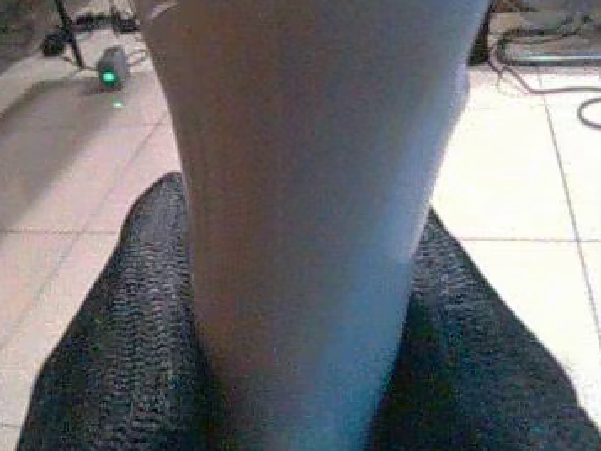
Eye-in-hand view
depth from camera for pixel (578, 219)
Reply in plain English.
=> The depth is 1322 millimeters.
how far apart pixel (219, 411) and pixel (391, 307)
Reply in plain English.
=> My estimate is 19 millimeters.
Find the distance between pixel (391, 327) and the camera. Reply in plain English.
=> I'd estimate 65 millimeters.
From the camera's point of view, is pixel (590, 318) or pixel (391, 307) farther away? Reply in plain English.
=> Probably pixel (590, 318).
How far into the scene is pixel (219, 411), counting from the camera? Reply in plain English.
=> The camera is 67 millimeters from pixel (219, 411).
